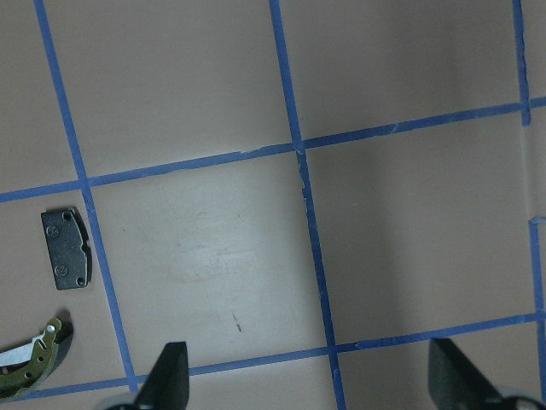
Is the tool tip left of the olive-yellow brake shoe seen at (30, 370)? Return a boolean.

false

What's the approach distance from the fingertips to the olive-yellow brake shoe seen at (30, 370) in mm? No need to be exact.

273 mm

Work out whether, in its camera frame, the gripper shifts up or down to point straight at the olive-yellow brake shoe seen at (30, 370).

down

